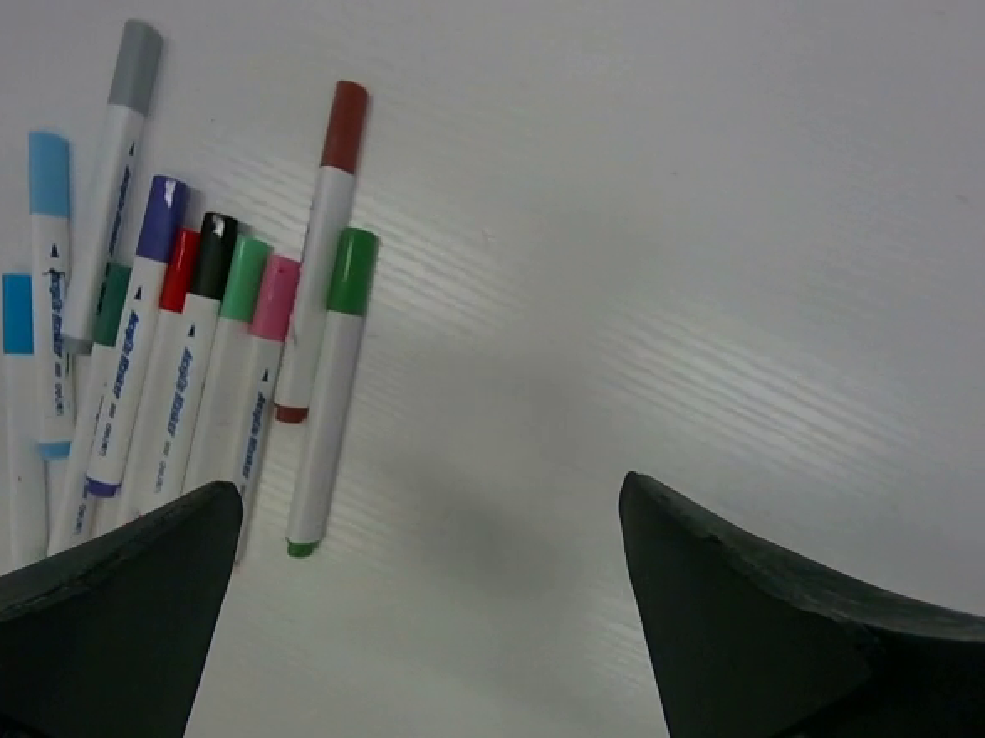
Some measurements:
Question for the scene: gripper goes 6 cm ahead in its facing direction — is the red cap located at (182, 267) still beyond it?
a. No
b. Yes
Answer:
b
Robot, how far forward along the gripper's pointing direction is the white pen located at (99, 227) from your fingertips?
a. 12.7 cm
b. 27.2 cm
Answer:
a
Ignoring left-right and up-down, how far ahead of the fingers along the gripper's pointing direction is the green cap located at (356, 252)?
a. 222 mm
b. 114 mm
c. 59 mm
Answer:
b
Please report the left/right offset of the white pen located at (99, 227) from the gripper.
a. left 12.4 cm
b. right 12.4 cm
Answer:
a
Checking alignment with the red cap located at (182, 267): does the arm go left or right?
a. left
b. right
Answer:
a
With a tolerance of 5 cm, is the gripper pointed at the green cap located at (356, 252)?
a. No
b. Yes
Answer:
b
